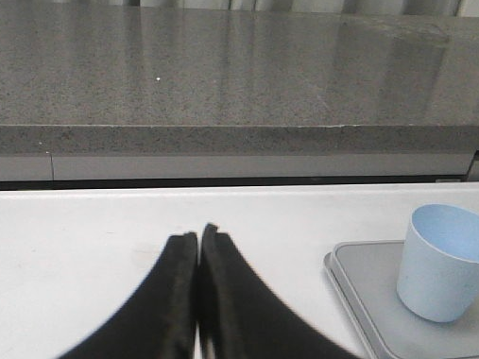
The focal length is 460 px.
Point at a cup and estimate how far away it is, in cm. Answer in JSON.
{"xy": [450, 260], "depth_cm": 36.4}
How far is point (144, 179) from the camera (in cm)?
62.6
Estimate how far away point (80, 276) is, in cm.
48.0
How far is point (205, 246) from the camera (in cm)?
11.4
